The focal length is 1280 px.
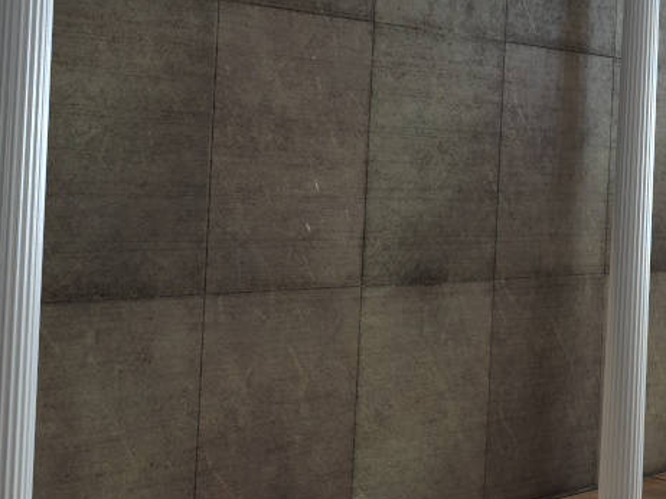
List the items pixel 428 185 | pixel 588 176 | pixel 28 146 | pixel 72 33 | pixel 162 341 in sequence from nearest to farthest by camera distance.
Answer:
pixel 28 146 < pixel 72 33 < pixel 162 341 < pixel 428 185 < pixel 588 176

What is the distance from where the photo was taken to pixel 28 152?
360 centimetres

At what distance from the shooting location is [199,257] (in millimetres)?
4383

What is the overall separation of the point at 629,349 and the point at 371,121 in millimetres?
1646

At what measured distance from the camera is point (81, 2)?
4004 millimetres

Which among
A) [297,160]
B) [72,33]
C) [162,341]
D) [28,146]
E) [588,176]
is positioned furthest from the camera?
[588,176]

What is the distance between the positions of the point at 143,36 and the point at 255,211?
0.75 meters

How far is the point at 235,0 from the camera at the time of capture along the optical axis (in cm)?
438

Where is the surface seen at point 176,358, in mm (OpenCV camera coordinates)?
(-516, 357, 4361)

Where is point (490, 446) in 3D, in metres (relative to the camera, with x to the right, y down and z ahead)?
(0.67, 0.83, 5.45)

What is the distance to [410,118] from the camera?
16.3ft

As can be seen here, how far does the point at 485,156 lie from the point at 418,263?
566 millimetres

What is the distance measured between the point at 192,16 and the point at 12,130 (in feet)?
3.02

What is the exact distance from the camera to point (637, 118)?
18.1 feet

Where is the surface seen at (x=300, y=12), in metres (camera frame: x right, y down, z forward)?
(-0.12, -0.85, 4.57)

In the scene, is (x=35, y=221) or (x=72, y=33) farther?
(x=72, y=33)

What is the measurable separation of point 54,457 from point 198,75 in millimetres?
1303

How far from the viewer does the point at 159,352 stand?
4.32 metres

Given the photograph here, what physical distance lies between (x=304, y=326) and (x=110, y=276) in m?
0.84

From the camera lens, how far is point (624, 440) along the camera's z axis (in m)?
5.60

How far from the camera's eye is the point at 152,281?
427 centimetres

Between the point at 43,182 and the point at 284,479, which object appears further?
the point at 284,479

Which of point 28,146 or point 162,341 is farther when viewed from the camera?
point 162,341
